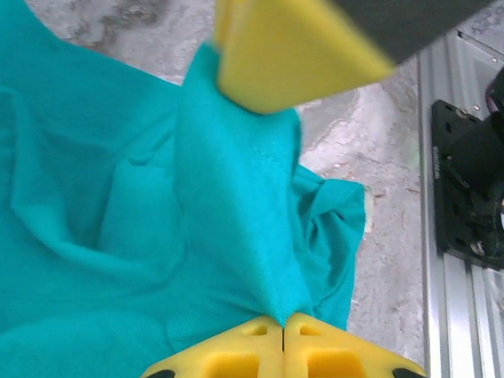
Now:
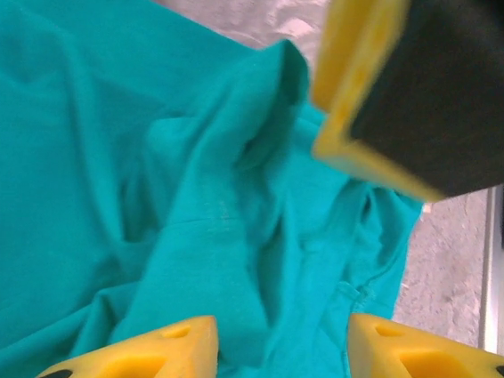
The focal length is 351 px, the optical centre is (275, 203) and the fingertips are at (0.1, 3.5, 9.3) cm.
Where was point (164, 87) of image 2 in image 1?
[114, 136]
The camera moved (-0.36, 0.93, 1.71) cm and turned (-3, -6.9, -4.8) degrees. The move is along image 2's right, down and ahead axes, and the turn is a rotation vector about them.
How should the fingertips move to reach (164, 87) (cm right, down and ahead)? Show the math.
In image 1: (114, 136)
Lens distortion: small
With the camera's turn undone = (114, 136) rotated by (3, 6.9, 4.8) degrees = (168, 109)
Parallax in y = 109 - 87 = 22 px
Pixels from centre = 109 - 203 = -94 px
Depth = (focal length * move down - pixels from centre * move ahead) / parallax = (351 * 0.93 - (-94) * 1.71) / 22 = (326.43 - (-160.74)) / 22 = 487.17 / 22 = 22.1 cm
Right of the camera = (x - centre x) * depth / focal length = (164 - 275) * 22.1 / 351 = -7.0 cm
Down from the camera = (y - centre y) * depth / focal length = (87 - 203) * 22.1 / 351 = -7.3 cm
Offset = (right, down, depth) - fingertips = (-7.0, -7.3, 22.1) - (0.1, 3.5, 9.3) = (-7.1, -10.8, 12.8) cm
Between the fingers? no
